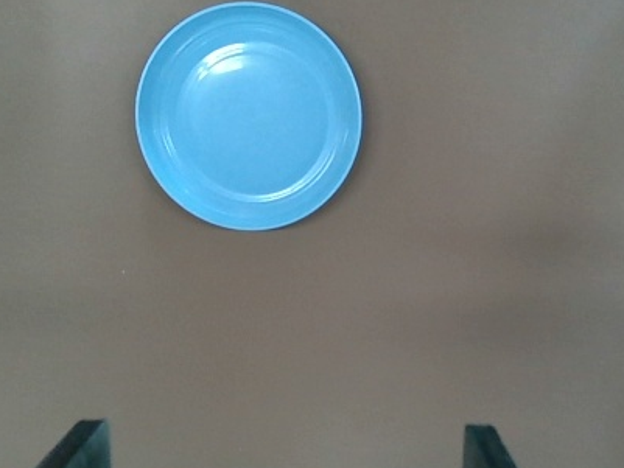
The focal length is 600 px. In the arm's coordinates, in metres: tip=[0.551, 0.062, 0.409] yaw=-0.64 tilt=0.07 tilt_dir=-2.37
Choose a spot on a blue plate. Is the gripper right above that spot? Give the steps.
Blue plate: pixel (246, 115)
Going straight down, the gripper lands at: (320, 207)
Gap right in the picture ≈ -0.067 m
Gap up in the picture ≈ 0.083 m
Picture right, in the arm's axes = (cos(yaw), sin(yaw)) = (cos(-0.64), sin(-0.64)) = (0.802, -0.597)
Picture up, in the arm's axes = (-sin(yaw), cos(yaw)) = (0.597, 0.802)
Move = gap right * picture right + gap up * picture up = -0.067 * (0.802, -0.597) + 0.083 * (0.597, 0.802) = (-0.004, 0.107) m
Goal = tip + move = (0.551, 0.062) + (-0.004, 0.107) = (0.547, 0.169) m
Distance to move = sqrt((-0.004)^2 + 0.107^2) = 0.107 m
Lined up (within 0.02 m)? 0.107 >= 0.02, so no
